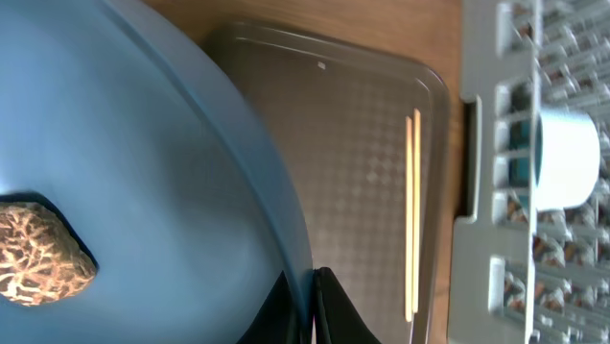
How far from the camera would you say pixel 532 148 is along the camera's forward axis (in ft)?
0.99

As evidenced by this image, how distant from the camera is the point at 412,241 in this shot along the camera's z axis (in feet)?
1.22

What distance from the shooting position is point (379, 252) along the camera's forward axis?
36.2cm

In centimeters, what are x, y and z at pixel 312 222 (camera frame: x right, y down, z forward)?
(0.8, 5.6, 34.5)

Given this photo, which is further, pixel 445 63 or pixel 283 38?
pixel 445 63

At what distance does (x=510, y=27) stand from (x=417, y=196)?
8.41 inches

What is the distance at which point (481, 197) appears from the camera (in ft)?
1.15

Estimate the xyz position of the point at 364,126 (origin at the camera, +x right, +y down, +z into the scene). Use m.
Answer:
(0.070, -0.053, 0.365)

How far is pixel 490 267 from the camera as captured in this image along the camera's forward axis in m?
0.33

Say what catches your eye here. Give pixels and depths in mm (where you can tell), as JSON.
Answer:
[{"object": "large blue round plate", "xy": [142, 143]}, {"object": "dark brown serving tray", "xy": [363, 143], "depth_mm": 363}]

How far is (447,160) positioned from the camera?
388mm

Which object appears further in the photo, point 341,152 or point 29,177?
point 341,152

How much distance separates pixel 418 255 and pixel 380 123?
6.47 inches

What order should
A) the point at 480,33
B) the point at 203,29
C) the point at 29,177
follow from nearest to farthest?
the point at 29,177 → the point at 203,29 → the point at 480,33

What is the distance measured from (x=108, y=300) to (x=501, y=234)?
349mm

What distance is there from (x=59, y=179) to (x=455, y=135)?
39.5cm

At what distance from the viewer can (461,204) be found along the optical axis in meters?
0.39

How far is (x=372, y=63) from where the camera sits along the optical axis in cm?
37.0
